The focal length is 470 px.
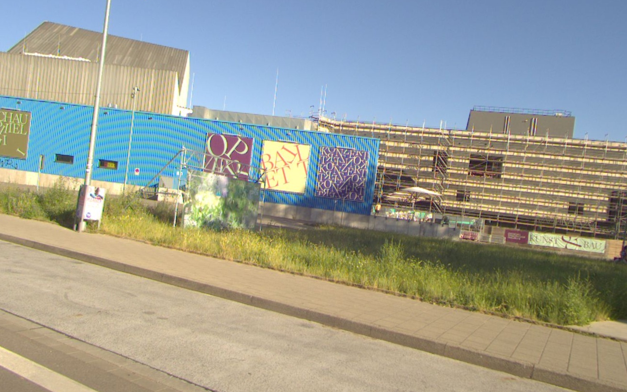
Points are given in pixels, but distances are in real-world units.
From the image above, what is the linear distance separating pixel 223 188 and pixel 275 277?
905 cm

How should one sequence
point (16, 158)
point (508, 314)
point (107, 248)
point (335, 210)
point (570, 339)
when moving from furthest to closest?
point (16, 158) > point (335, 210) > point (107, 248) > point (508, 314) > point (570, 339)

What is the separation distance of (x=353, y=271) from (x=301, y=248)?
3.13 meters

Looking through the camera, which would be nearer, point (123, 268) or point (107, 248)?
point (123, 268)

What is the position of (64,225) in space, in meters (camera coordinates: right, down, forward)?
(-7.36, 0.84, 14.03)

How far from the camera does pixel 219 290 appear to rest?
7606 millimetres

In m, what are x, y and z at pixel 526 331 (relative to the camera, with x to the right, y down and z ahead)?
(3.16, 1.93, 6.92)

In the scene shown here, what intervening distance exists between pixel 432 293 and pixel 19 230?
1023 centimetres

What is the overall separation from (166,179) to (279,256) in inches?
1343

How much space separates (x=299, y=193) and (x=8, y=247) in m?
33.5

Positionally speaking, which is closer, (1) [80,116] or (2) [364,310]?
(2) [364,310]

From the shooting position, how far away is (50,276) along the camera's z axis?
25.6 feet

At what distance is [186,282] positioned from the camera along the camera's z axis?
26.3ft

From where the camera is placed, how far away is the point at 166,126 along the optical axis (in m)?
44.7

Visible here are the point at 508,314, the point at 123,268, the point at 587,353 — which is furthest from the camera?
the point at 123,268

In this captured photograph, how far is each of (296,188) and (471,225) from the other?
136ft

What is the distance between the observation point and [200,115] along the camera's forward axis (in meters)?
49.2

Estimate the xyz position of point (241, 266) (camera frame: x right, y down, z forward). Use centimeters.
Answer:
(-156, 148, 1027)

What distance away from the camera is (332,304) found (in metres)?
7.34

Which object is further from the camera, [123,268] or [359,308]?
[123,268]

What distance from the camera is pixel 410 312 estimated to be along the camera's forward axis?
7.37 m

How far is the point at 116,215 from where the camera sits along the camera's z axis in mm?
15696

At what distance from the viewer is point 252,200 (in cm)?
1945
